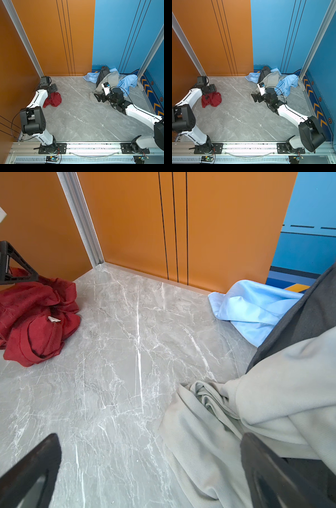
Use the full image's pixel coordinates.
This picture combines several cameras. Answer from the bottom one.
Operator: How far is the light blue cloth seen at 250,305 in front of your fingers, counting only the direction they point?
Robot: The light blue cloth seen at 250,305 is 10.4 inches ahead.
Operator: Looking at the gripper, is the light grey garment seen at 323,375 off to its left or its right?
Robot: Pretty sure it's right.
